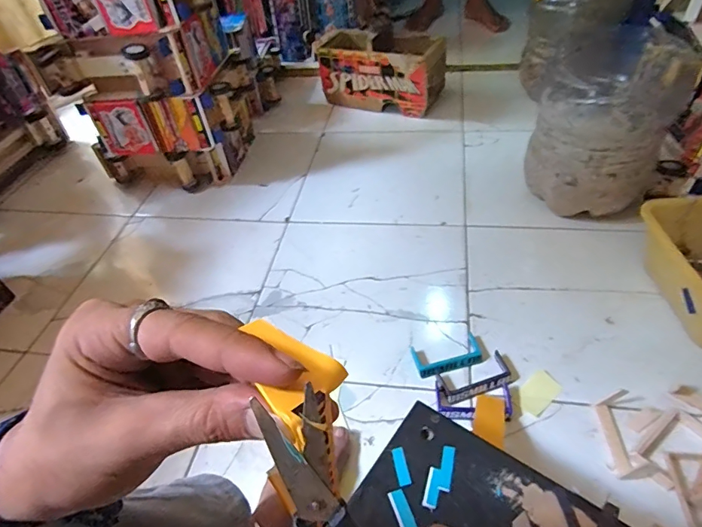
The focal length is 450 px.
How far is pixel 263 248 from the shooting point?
974 millimetres

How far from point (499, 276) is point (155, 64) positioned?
78.7 cm

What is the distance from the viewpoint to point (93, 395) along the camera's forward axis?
0.567 ft

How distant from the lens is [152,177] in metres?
1.16

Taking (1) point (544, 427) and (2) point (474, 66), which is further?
(2) point (474, 66)

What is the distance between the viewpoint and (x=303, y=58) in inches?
60.63

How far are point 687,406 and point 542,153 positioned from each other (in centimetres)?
48.5

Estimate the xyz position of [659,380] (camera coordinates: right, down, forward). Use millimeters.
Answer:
(451, 171, 656)

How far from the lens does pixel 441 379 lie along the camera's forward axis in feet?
2.29

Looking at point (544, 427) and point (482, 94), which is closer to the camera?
point (544, 427)

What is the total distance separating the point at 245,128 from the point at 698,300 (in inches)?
42.52

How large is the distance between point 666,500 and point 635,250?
43.9 cm

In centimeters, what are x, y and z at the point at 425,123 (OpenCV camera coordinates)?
(20.4, -38.7, 123.6)

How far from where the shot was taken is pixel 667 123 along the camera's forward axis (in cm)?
76.0

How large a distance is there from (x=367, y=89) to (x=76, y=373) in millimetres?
1246

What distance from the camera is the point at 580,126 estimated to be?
29.86 inches

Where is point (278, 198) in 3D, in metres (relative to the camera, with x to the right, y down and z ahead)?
(-0.176, -0.158, 1.087)

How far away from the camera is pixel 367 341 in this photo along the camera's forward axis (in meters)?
0.77

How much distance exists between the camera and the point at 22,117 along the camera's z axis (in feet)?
3.96

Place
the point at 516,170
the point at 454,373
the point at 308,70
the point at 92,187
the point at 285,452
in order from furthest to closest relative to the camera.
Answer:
the point at 308,70, the point at 92,187, the point at 516,170, the point at 454,373, the point at 285,452

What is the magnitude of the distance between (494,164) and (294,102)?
0.67 metres

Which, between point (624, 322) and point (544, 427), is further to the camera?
point (624, 322)

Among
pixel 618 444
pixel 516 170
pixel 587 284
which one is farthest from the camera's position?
pixel 516 170
